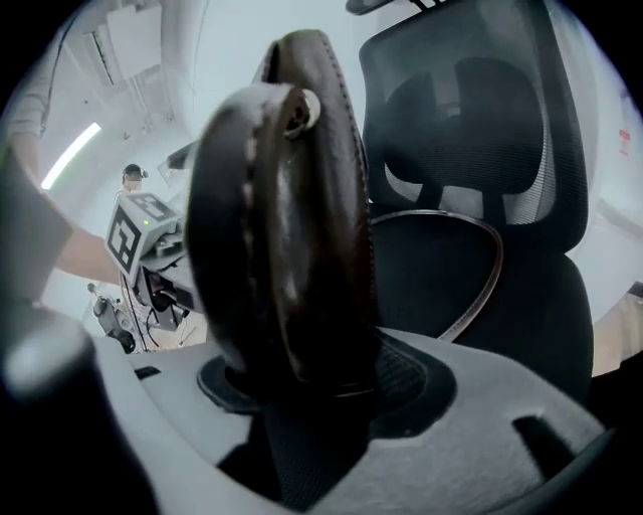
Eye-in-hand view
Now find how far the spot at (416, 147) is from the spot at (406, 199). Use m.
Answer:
0.122 meters.
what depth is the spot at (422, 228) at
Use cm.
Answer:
23.5 centimeters.
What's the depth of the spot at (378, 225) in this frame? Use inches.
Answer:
10.6 inches.
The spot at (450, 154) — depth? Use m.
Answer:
0.198 meters.
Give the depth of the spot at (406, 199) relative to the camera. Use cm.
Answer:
32.9 centimeters.
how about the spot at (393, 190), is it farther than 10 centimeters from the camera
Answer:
Yes.
